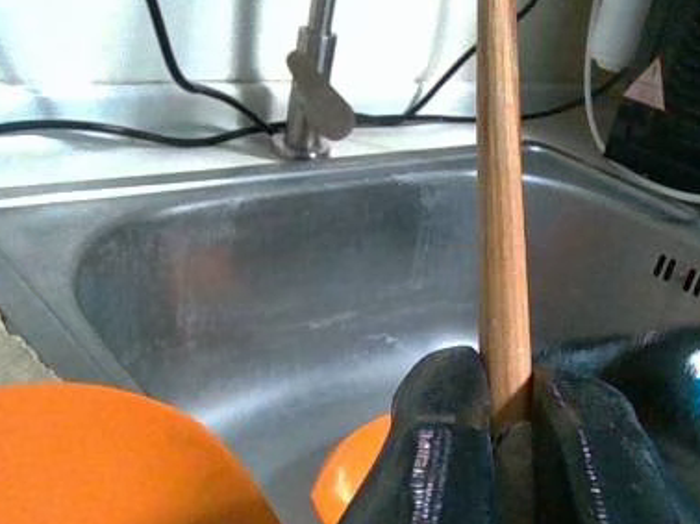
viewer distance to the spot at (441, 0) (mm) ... 699
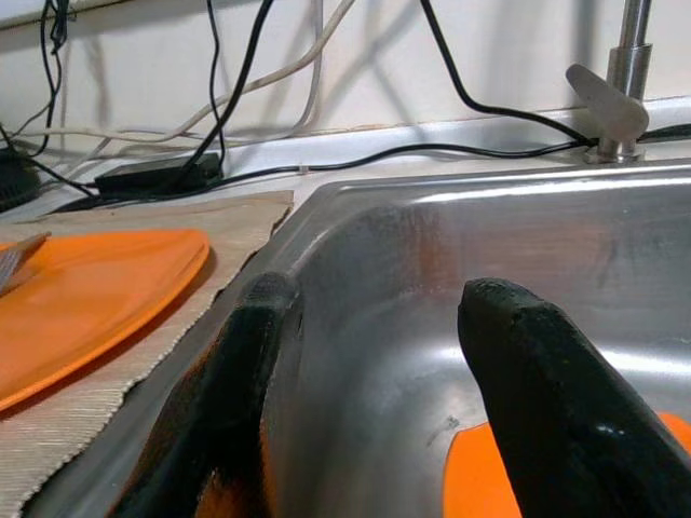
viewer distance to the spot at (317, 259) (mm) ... 317
